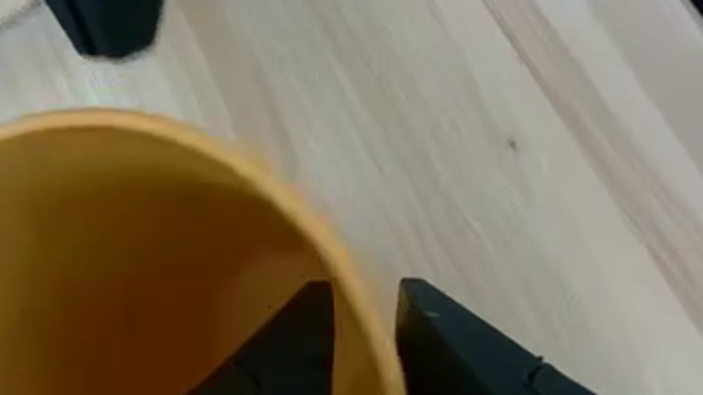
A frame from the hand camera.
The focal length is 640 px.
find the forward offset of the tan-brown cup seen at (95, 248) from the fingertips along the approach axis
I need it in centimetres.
2.0
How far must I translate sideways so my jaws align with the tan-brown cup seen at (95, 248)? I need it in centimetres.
left: 5.3
